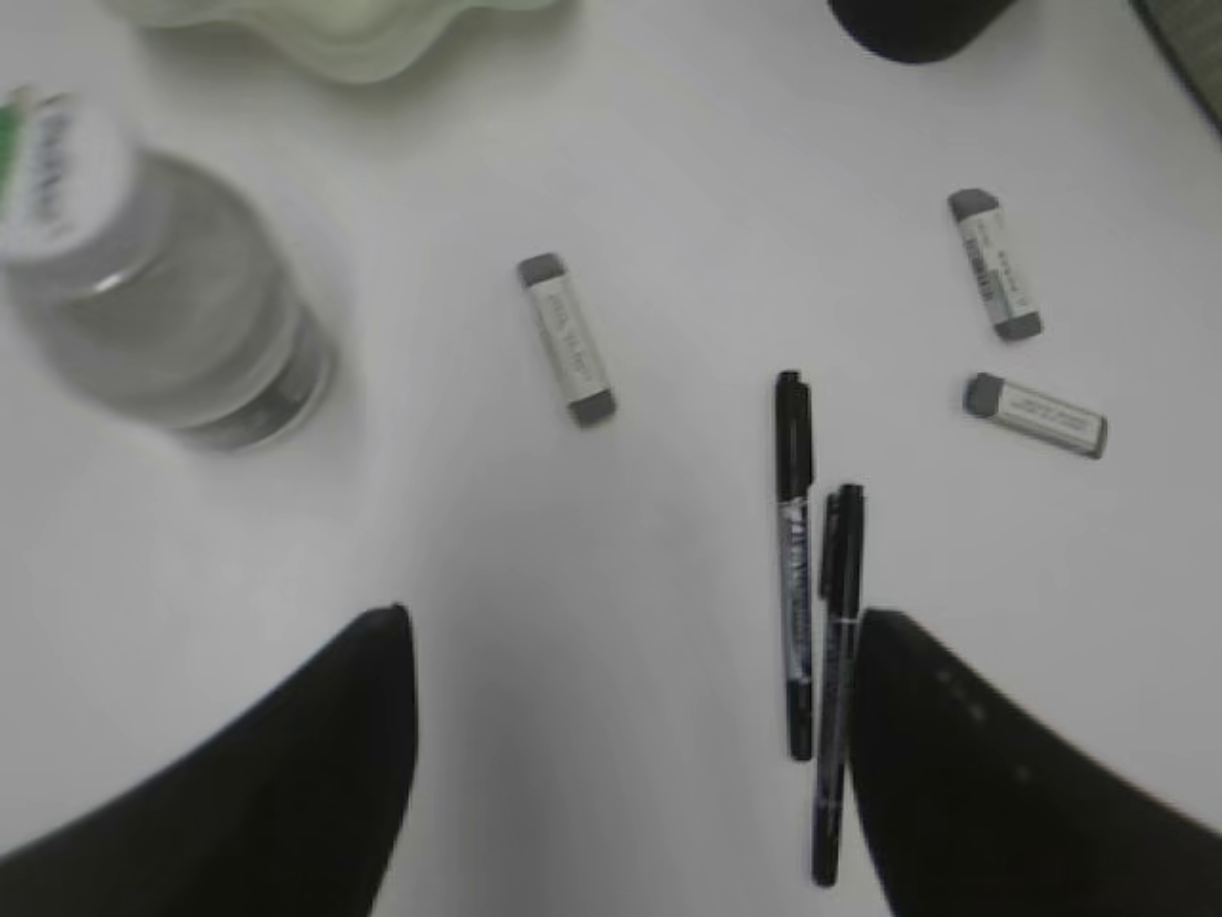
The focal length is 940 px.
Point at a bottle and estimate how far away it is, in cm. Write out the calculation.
Position in the image: (149, 287)
Edge pixels: (88, 396), (216, 177)
Size in the image = √((216 − 88)² + (396 − 177)²) = 254 px
True size ≈ 5.8 cm
Distance = focal length × true size / size in the image = 940 × 5.8 / 254 = 21.5 cm
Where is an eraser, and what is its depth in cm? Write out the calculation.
Position in the image: (579, 367)
Edge pixels: (537, 256), (598, 420)
Size in the image = √((598 − 537)² + (420 − 256)²) = 175 px
True size ≈ 6.4 cm
Distance = focal length × true size / size in the image = 940 × 6.4 / 175 = 34.4 cm
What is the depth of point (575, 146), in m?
0.357
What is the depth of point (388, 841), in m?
0.110
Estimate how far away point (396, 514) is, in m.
0.327
